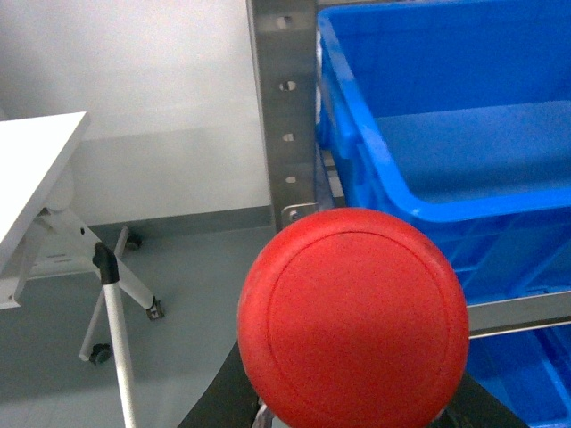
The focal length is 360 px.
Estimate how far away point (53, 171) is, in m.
0.648
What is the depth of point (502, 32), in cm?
45.5
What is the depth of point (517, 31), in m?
0.457
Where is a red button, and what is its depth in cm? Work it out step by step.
Location: (352, 325)
Edges: (237, 317), (467, 317)
Apparent span = 467 - 237 = 230 px
Real span ≈ 4.1 cm
Depth = focal length * real span / apparent span = 360 * 4.1 / 230 = 6.4 cm
